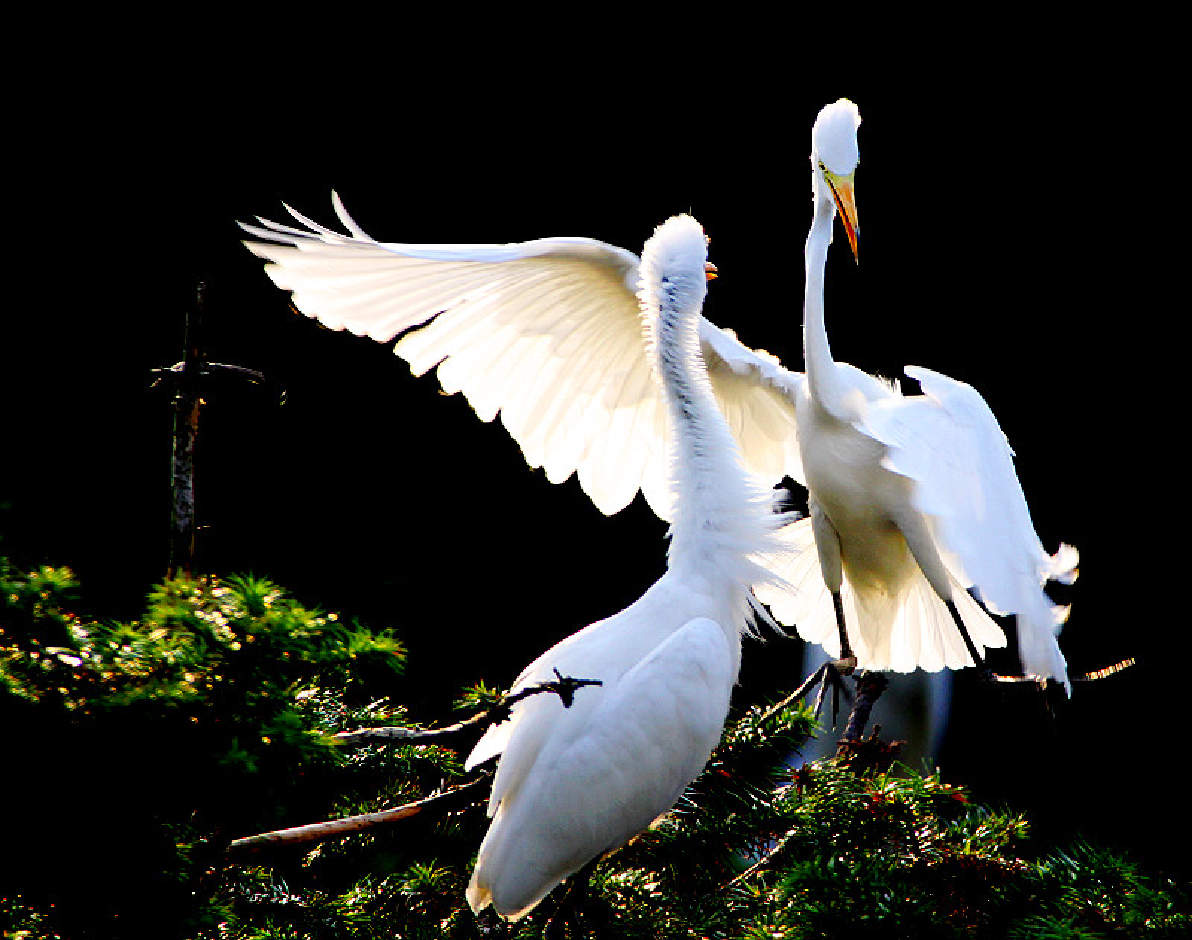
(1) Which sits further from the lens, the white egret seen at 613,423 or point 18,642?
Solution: the white egret seen at 613,423
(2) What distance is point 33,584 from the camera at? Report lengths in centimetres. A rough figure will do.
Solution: I'd say 116 centimetres.
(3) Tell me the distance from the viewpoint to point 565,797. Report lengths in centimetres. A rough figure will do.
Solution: It's about 146 centimetres away.
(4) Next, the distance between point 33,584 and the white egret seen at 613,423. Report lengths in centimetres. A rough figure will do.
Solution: Roughly 91 centimetres in a straight line.
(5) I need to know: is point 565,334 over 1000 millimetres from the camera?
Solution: Yes.
